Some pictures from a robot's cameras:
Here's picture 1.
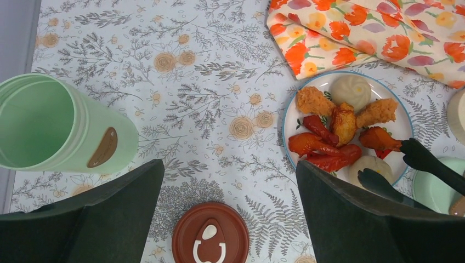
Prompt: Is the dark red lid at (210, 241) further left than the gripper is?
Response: Yes

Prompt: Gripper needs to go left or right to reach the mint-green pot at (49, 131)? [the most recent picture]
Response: Easy: left.

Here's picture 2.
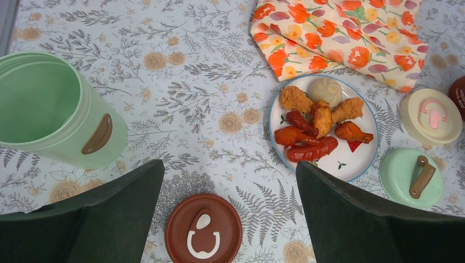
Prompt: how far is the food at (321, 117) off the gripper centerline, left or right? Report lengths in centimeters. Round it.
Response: Close to 15 centimetres to the right.

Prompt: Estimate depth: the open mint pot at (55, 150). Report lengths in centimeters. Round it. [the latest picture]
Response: Looks like 25 centimetres.

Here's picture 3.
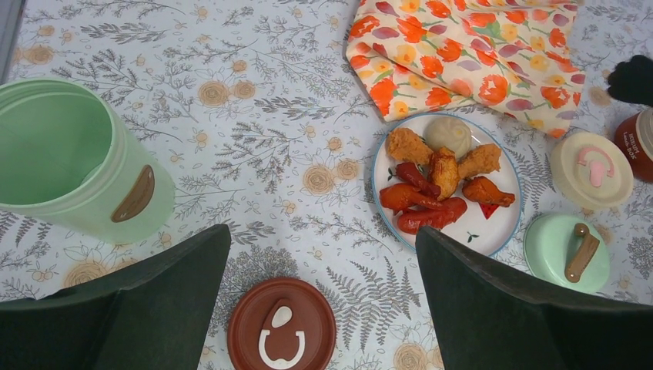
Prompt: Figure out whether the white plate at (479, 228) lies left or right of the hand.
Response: The answer is right.

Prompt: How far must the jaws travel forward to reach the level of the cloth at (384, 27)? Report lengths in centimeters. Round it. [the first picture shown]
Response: Approximately 29 centimetres.

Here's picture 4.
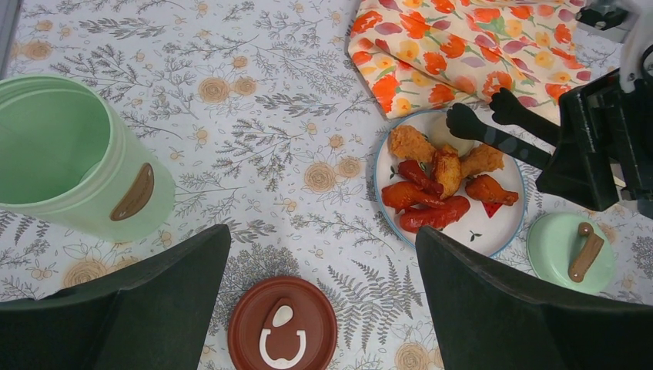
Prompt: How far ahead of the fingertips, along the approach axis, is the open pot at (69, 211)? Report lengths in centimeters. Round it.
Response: 6 centimetres.

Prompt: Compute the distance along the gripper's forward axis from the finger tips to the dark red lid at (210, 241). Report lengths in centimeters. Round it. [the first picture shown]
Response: Roughly 2 centimetres.

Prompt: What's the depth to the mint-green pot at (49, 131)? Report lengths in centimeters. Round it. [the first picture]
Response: 33 centimetres or so.

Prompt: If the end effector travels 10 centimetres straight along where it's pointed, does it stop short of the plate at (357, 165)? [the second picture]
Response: Yes

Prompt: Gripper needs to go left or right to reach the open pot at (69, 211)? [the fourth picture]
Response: Easy: left.

